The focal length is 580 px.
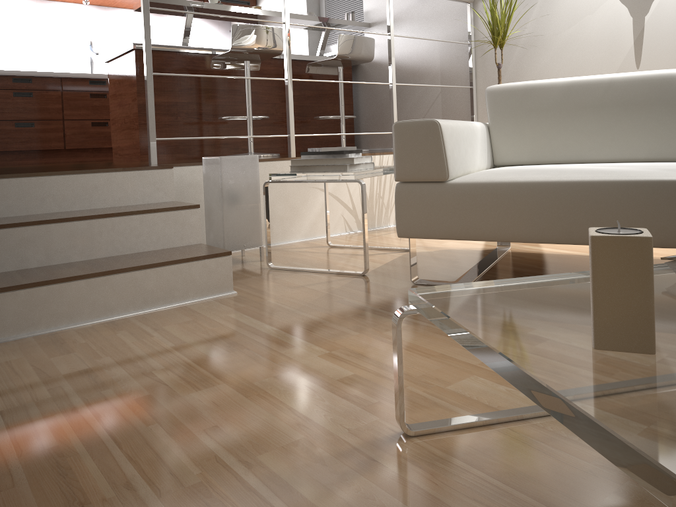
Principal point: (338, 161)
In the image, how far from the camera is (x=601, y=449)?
0.51 m

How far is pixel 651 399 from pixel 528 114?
188 cm

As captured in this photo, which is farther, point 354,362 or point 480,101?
point 480,101

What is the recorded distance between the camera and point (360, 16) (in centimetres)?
516

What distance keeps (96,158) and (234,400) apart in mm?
4652

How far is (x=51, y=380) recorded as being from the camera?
1.31 metres

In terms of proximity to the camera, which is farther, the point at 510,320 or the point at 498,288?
the point at 498,288

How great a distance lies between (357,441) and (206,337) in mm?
700

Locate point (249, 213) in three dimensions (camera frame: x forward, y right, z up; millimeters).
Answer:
(2558, -390, -233)

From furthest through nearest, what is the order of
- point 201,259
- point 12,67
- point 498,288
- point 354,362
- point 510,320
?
1. point 12,67
2. point 201,259
3. point 354,362
4. point 498,288
5. point 510,320

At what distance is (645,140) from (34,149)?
4721mm

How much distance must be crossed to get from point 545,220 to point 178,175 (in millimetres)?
1679

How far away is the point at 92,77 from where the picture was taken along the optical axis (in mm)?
5255

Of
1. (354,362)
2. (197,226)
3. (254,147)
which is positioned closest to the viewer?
(354,362)

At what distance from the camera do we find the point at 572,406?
549 millimetres

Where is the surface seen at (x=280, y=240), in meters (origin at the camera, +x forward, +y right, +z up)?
(3.02, -0.30, -0.42)

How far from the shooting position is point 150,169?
2358mm

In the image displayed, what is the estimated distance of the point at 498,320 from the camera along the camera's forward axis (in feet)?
2.66

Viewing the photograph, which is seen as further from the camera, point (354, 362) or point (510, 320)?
point (354, 362)

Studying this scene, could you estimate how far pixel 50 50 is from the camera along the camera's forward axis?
5647 mm

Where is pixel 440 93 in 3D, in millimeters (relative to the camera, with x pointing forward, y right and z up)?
(4272, 759, 499)

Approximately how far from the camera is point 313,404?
3.72ft

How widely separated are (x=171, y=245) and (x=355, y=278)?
2.29ft
